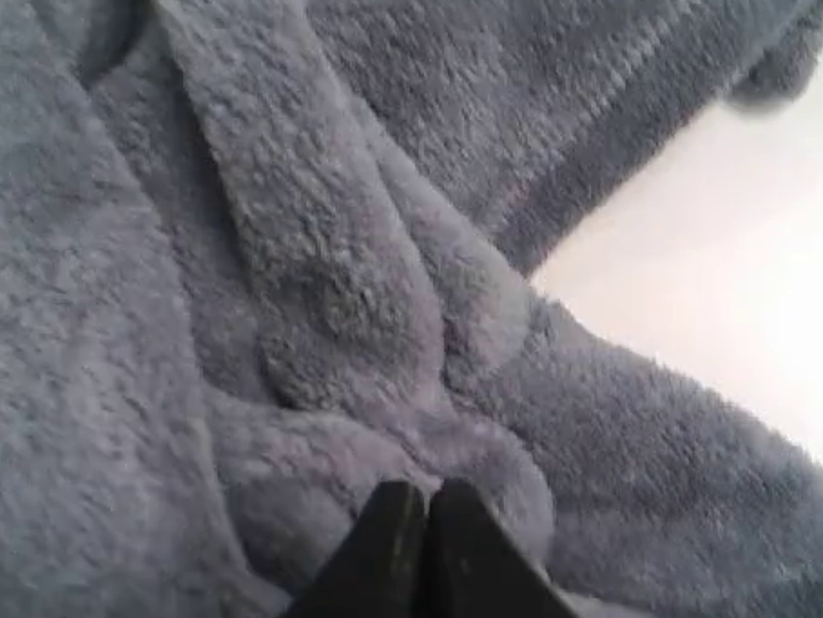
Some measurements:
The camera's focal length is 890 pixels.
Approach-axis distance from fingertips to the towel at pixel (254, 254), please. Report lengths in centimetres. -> 7.3
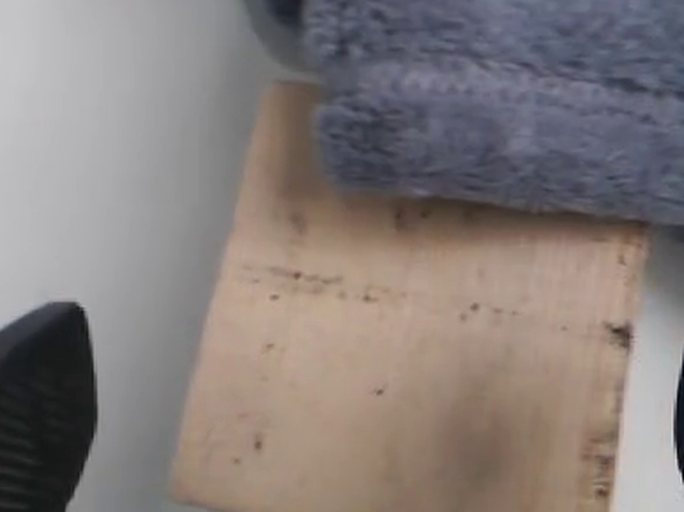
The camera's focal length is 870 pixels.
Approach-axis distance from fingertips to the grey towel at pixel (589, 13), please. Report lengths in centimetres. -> 3.7
